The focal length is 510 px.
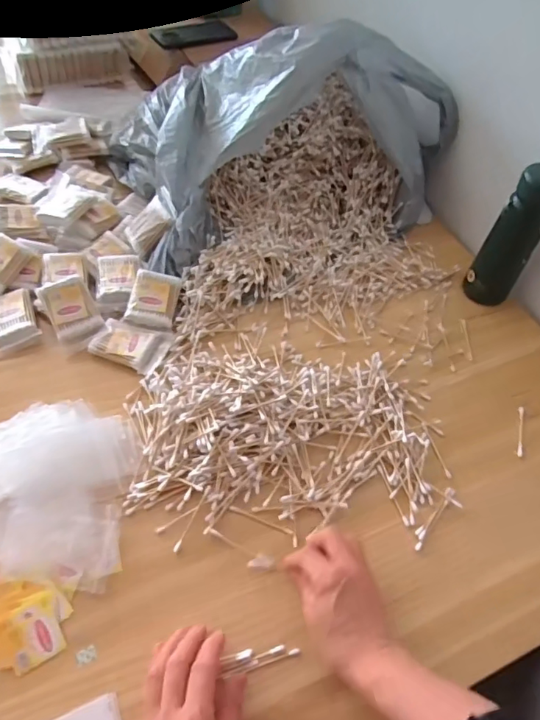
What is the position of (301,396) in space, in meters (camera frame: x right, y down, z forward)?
(0.035, 0.040, 0.567)

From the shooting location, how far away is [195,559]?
0.485 m

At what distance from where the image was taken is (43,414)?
0.532 meters

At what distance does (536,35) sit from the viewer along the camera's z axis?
58.4 cm

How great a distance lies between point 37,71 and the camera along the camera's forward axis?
0.929m

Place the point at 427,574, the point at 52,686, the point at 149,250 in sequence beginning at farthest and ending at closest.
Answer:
the point at 149,250, the point at 427,574, the point at 52,686

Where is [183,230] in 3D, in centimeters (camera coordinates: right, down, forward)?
(-11.2, -16.7, 66.2)

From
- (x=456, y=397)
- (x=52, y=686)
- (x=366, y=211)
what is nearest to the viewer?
(x=52, y=686)

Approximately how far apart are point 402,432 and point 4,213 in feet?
1.905

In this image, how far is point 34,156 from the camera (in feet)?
2.623

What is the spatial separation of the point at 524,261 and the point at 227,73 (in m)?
0.480

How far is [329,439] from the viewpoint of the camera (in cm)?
57.0

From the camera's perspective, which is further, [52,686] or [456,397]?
[456,397]

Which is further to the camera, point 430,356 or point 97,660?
point 430,356

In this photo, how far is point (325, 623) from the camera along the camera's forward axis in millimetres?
411

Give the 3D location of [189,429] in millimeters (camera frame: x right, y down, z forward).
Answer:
(-84, 73, 535)

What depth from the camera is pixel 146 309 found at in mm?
617

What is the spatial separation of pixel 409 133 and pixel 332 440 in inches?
17.25

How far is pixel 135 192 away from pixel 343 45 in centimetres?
35.3

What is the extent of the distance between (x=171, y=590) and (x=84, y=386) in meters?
0.268

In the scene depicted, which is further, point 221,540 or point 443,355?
point 443,355

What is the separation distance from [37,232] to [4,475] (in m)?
0.345

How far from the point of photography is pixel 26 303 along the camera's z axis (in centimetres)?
62.3
